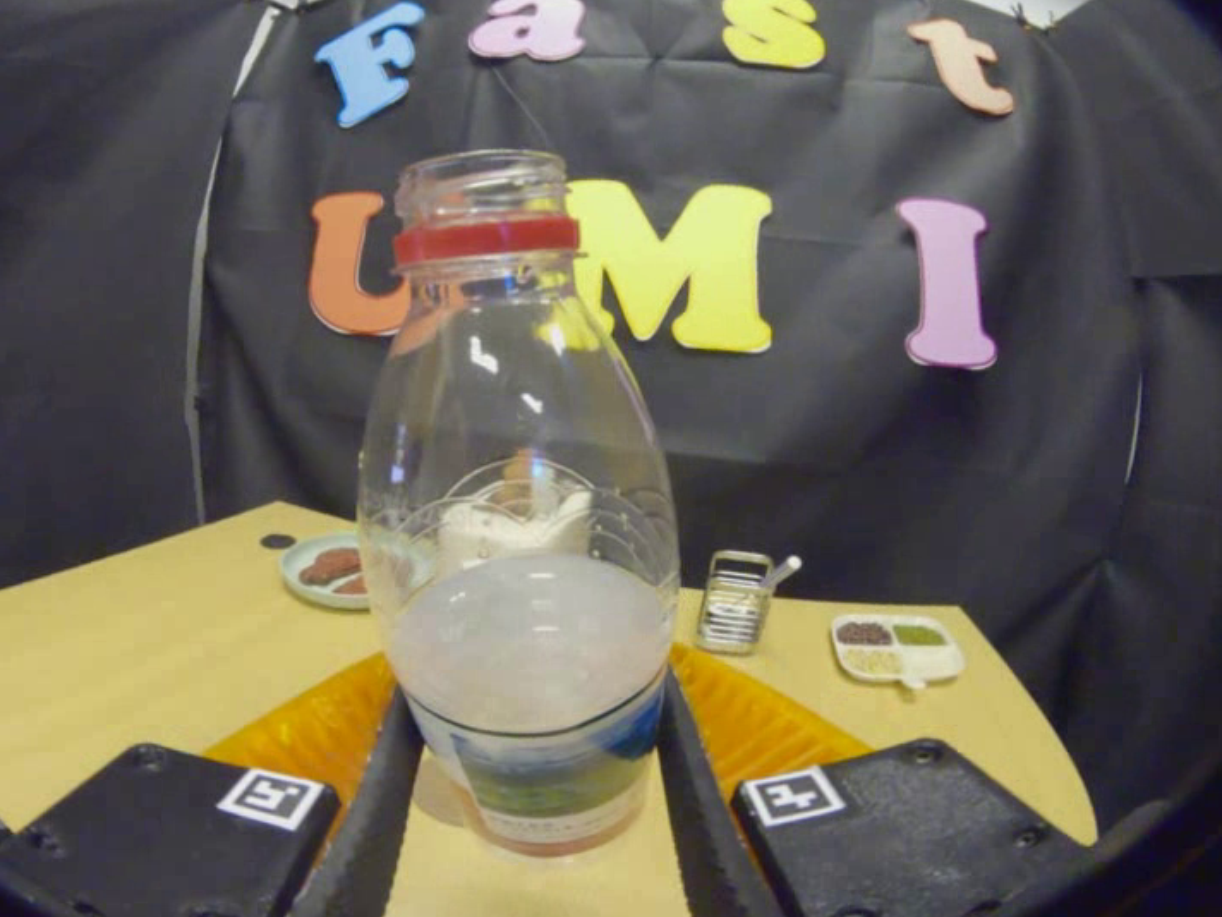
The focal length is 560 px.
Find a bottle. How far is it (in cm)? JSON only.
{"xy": [514, 483], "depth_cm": 8.7}
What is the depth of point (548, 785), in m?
0.099
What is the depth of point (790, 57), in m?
0.689
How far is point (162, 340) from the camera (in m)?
0.989
